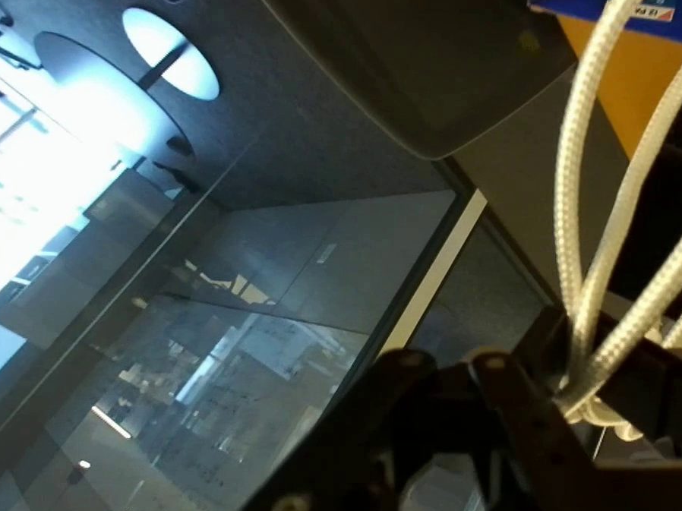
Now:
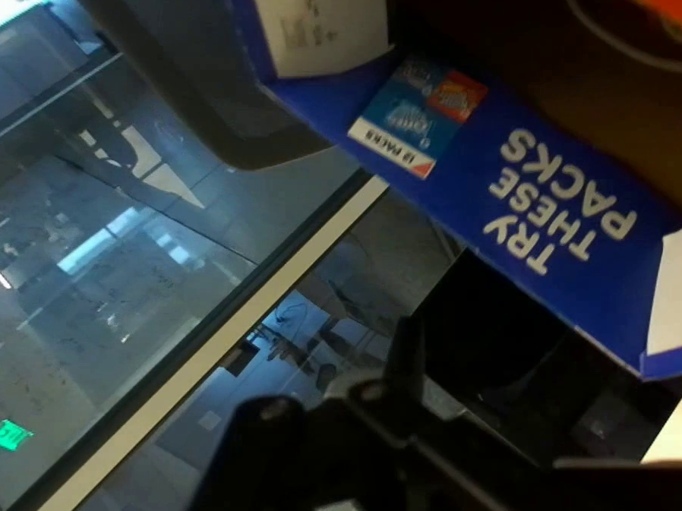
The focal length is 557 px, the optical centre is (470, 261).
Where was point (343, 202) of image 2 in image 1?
[428, 263]
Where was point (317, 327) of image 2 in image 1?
hidden
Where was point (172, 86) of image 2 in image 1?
[371, 100]
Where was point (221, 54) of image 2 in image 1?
[400, 67]
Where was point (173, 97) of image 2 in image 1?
[372, 109]
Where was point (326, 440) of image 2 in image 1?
on the gripper
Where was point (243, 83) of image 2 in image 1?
[419, 87]
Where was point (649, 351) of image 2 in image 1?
out of view
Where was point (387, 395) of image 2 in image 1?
on the gripper
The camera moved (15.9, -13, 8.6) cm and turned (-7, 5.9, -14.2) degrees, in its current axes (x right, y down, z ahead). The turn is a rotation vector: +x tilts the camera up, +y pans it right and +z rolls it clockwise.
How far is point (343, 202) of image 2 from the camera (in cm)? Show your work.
Same point in image 1: (428, 263)
Lens distortion: small
Without the rotation = (428, 263) rotated by (7, -5.9, 14.2) degrees = (379, 177)
Shift in x = 379 - 343 = 36 px
Pixels from centre = 379 - 470 = -91 px
Depth = (focal length * move right - pixels from centre * move ahead) / shift = (557 * 15.9 - (-91) * 8.6) / 36 = (8856.3 - (-782.6)) / 36 = 9638.9 / 36 = 267.7 cm
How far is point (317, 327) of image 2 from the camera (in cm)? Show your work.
Same point in image 1: hidden, so can't triangulate
Estimated depth ~ 369.6 cm
